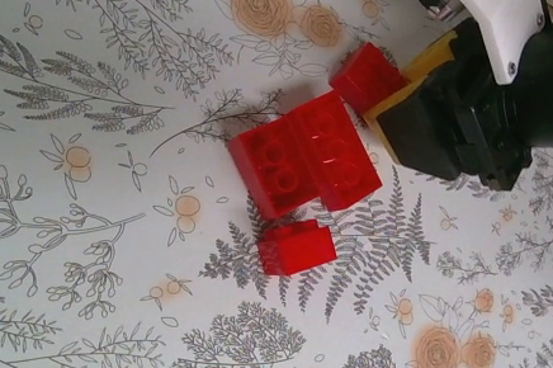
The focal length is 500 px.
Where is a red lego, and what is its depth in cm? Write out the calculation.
Pixel: (293, 248)
Edges: (260, 257), (331, 238)
Apparent size = sqrt((331 - 260)^2 + (257 - 238)^2) = 73 px
True size: about 4.1 cm
Distance from the camera = focal length * true size / apparent size = 500 * 4.1 / 73 = 28.1 cm
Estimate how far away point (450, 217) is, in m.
0.353
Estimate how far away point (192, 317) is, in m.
0.260
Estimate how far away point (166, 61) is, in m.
0.265
